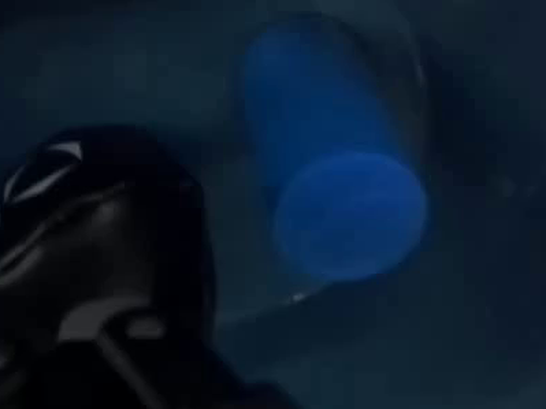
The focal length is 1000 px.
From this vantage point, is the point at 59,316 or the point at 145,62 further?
the point at 145,62

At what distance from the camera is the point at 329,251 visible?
0.20 meters

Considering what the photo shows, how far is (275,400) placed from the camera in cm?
10.4

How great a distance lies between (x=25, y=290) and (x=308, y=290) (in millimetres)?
93

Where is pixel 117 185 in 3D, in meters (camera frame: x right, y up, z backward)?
(-0.033, 0.004, -0.211)

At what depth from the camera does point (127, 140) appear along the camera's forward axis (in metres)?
0.23

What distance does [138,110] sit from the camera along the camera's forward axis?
0.785 ft

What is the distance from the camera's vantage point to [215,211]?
10.24 inches

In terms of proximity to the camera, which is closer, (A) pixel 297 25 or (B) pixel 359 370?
(A) pixel 297 25

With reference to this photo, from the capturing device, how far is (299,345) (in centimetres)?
27.3

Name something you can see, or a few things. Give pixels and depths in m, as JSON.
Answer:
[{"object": "block", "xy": [345, 186], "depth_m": 0.190}]

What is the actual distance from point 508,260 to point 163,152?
0.09 m

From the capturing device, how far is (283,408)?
10.2 cm

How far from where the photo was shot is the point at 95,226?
0.680 ft

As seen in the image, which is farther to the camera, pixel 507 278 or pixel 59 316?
pixel 507 278

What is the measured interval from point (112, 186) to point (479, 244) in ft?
0.30

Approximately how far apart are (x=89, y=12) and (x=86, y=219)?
5.0cm

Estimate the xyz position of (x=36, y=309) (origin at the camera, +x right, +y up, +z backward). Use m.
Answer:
(-0.050, -0.022, -0.210)
